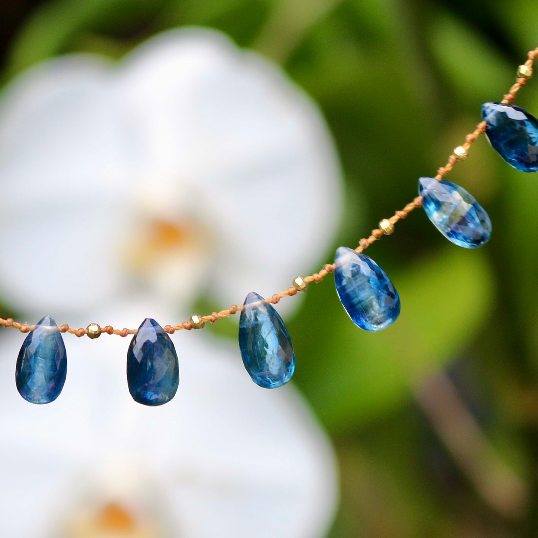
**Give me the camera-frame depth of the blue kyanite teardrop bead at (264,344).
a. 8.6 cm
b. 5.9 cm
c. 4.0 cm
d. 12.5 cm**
d. 12.5 cm

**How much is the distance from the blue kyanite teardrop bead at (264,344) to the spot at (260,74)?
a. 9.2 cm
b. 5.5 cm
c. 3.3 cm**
b. 5.5 cm

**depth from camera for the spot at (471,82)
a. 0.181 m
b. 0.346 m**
a. 0.181 m

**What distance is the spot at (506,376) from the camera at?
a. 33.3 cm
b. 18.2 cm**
b. 18.2 cm

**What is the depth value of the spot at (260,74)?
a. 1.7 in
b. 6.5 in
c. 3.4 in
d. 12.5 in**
b. 6.5 in

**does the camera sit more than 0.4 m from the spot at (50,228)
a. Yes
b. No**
b. No

